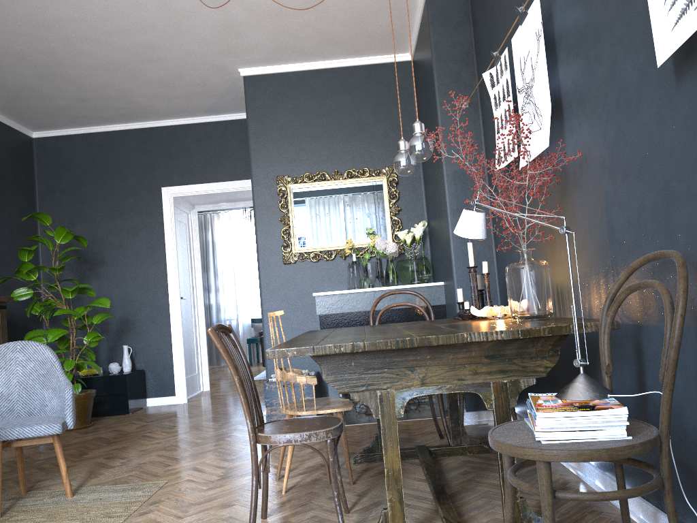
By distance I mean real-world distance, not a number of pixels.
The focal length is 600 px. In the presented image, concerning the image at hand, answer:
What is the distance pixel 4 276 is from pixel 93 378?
1281 millimetres

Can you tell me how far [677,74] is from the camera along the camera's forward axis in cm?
169

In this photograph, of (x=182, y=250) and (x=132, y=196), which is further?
(x=182, y=250)

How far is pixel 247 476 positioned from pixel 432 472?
102 centimetres

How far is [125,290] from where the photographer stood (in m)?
6.38

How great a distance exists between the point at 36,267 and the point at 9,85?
1.60m

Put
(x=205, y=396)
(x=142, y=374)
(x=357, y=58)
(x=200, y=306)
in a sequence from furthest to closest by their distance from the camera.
(x=200, y=306)
(x=205, y=396)
(x=142, y=374)
(x=357, y=58)

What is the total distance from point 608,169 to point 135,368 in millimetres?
5393

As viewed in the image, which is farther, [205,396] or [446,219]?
[205,396]

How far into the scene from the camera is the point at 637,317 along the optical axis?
206cm

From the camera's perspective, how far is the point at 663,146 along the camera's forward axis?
5.88 feet

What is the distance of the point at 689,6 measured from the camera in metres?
1.44

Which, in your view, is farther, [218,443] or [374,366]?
[218,443]

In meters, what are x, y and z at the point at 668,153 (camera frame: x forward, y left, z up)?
(1.77, -0.94, 0.35)

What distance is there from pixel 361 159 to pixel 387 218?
57cm

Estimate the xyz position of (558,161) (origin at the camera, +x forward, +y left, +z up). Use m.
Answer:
(2.70, -0.94, 0.49)

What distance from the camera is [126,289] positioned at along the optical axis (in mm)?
6376

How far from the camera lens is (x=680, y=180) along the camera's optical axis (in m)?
1.72

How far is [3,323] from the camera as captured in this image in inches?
195

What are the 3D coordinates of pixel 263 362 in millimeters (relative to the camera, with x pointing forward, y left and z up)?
(8026, 1127, -1216)

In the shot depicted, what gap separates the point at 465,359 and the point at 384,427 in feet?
1.19

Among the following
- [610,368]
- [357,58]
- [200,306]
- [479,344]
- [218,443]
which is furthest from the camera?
[200,306]

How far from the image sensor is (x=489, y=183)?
4078 mm
